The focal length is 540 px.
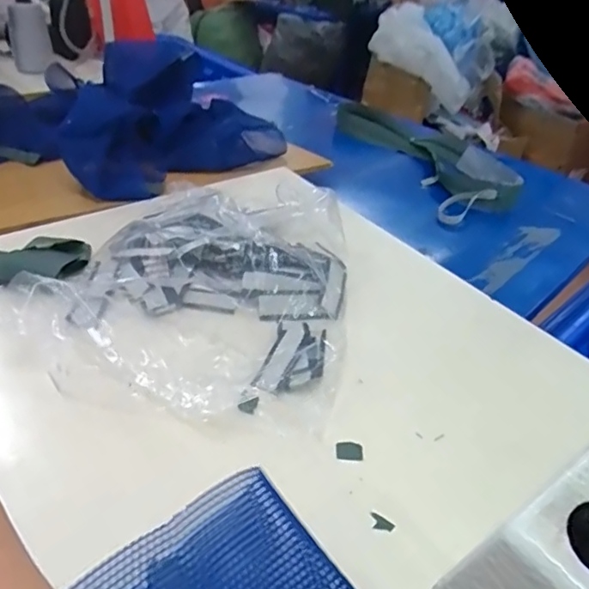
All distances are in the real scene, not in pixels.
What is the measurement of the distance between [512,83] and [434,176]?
1.439 m

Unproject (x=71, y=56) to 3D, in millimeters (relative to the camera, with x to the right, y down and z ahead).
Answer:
(-415, -444, 1007)

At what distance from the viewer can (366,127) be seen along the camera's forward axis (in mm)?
1045

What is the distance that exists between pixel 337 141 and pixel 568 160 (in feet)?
4.459

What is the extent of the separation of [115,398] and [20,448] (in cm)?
6.6

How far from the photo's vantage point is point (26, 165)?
70.9 centimetres

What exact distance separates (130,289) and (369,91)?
200.9 cm

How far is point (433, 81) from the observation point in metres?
1.887

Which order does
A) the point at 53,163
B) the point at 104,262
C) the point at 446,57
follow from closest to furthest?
the point at 104,262
the point at 53,163
the point at 446,57

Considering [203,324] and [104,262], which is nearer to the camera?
[203,324]

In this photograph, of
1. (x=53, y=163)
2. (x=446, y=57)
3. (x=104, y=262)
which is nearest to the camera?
(x=104, y=262)

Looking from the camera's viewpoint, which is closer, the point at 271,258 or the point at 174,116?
the point at 271,258

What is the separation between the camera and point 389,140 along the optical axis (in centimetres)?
102.0

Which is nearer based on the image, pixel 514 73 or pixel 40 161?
pixel 40 161

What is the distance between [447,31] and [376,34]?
274 millimetres

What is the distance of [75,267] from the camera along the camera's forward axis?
1.603 ft

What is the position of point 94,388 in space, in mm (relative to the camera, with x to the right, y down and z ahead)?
(-144, 68, 389)

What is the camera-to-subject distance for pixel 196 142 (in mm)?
729

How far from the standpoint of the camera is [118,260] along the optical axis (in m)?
0.501

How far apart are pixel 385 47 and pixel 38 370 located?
2008mm

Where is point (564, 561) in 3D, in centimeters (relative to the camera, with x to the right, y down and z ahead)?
(4.6, 4.5, 9.1)

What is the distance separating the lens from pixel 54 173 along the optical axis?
2.247ft

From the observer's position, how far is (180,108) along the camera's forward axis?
0.745 m
